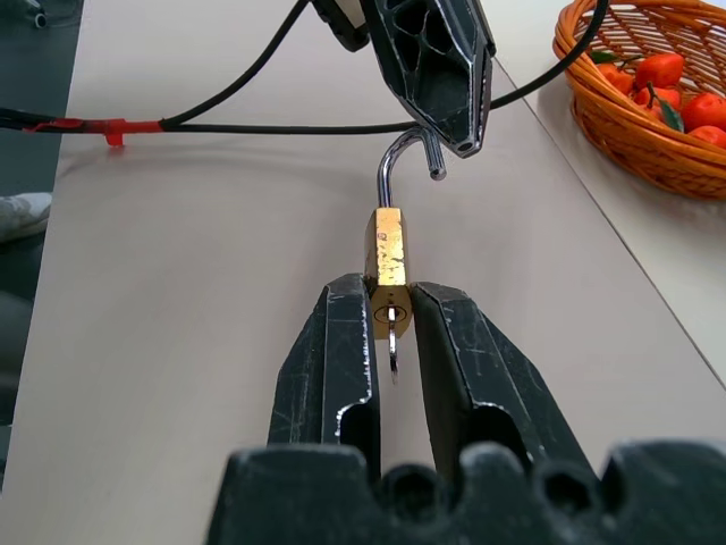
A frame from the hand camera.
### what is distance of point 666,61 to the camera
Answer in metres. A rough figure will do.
about 0.42 metres

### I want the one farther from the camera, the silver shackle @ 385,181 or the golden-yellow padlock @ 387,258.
the silver shackle

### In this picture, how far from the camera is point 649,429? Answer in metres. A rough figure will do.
about 0.25 metres

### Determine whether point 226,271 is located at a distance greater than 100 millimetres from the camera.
yes

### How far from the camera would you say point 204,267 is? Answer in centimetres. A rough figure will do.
about 25 centimetres

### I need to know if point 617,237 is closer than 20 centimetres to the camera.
no

